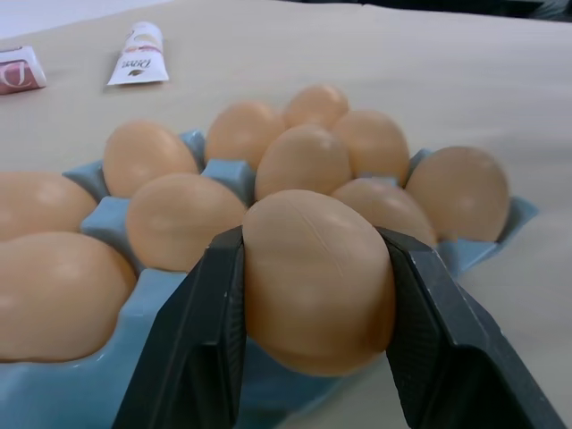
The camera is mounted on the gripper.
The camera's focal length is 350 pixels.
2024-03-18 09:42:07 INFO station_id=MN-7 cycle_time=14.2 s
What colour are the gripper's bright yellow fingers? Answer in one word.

Black

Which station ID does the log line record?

MN-7

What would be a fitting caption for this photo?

A gripper holds an egg in front of a tray filled with more eggs.

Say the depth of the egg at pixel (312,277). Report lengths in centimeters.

approximately 7.6 centimetres

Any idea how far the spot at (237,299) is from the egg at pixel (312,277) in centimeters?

approximately 1.6 centimetres

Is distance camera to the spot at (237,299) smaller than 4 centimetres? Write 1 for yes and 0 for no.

0

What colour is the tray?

Light blue

